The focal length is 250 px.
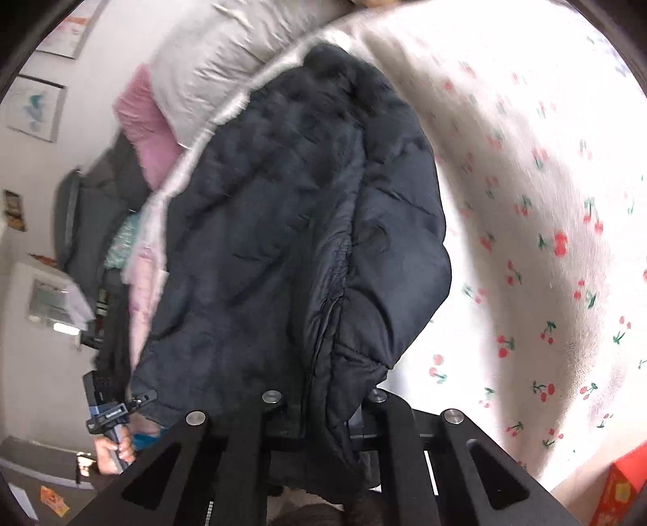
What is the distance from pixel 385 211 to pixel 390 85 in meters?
0.164

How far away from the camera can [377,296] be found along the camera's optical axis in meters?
0.103

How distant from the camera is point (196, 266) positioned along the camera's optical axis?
1.222 ft

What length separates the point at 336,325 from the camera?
0.337 ft

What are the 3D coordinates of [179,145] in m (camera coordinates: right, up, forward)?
(-0.620, 0.573, 0.813)

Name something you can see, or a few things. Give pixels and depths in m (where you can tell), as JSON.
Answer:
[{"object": "pink cushion", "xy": [150, 134], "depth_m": 0.806}, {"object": "grey pillow", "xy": [227, 53]}]

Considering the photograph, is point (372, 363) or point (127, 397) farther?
point (127, 397)

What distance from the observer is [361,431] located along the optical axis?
0.071m

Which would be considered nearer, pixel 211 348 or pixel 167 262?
pixel 211 348

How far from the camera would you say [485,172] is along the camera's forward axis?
0.128 meters

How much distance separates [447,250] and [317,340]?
0.379 ft

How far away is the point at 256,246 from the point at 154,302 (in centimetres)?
52.8

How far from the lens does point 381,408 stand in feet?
0.249

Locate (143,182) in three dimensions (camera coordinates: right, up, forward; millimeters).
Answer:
(-993, 537, 1018)

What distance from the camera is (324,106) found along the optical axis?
243mm

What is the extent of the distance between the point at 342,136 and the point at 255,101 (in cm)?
34.4

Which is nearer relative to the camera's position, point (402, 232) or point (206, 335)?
point (402, 232)

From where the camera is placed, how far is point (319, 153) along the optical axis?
24.5 centimetres
